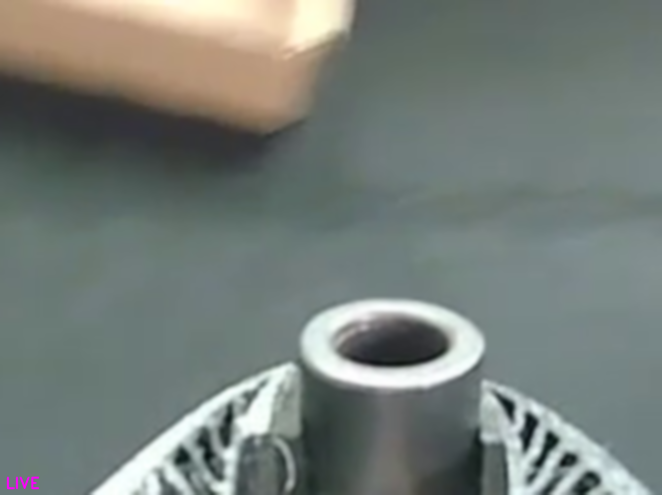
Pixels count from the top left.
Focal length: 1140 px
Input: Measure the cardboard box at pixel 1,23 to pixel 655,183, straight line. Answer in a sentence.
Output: It's about 8.4 inches.
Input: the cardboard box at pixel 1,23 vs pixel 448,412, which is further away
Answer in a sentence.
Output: The cardboard box at pixel 1,23 is the farther one.
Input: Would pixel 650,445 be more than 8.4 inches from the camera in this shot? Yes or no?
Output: yes
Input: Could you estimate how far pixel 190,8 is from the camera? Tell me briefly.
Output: 14.5 inches, roughly.
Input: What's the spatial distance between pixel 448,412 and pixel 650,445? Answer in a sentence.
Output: I'd say 9.0 inches.
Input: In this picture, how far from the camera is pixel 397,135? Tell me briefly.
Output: Looks like 14.4 inches.
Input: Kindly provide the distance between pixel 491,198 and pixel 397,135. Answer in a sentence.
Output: My estimate is 1.4 inches.
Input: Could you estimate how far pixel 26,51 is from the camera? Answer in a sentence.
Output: It's about 13.3 inches away.
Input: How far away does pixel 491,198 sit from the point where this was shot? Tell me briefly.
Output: 14.2 inches, roughly.
